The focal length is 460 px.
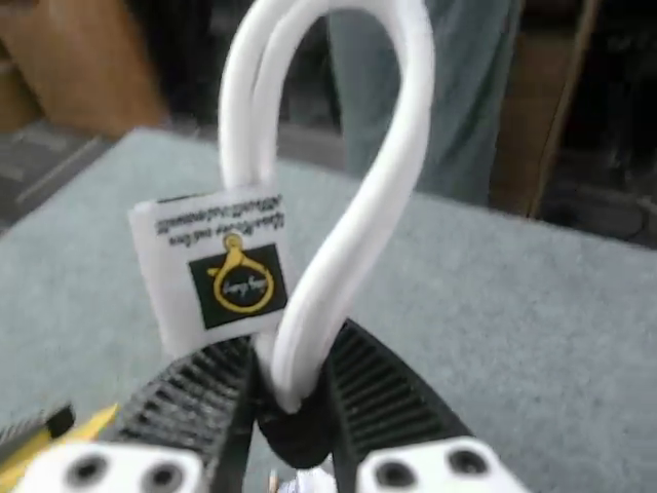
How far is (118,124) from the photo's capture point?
6.202 feet

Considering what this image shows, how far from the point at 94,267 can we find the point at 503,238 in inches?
18.95

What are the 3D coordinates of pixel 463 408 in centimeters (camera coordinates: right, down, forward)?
(11.7, 13.8, 38.5)

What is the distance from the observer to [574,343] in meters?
0.41

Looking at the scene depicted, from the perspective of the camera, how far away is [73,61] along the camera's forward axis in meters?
1.72

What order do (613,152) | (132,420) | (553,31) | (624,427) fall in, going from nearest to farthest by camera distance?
(132,420) → (624,427) → (553,31) → (613,152)

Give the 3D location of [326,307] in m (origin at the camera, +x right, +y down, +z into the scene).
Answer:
(0.001, 0.015, 0.103)

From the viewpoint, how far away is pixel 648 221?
1358 millimetres

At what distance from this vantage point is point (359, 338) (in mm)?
110

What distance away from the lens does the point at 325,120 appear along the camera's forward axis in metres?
1.88

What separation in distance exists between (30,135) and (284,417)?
2541 mm

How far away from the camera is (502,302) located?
0.45 metres

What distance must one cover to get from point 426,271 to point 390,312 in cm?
6.4

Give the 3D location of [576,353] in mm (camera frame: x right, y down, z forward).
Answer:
(219, 97, 402)

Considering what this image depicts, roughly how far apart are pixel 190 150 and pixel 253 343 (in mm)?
667

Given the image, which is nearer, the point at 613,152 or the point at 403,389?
the point at 403,389

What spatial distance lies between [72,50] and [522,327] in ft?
5.99

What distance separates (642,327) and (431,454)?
1.404ft

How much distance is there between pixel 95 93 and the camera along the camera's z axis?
5.909ft

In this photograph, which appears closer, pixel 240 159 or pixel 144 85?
pixel 240 159

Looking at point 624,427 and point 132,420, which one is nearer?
point 132,420

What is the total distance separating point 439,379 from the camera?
404 mm

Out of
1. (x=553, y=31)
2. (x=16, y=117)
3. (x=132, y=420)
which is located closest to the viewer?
(x=132, y=420)
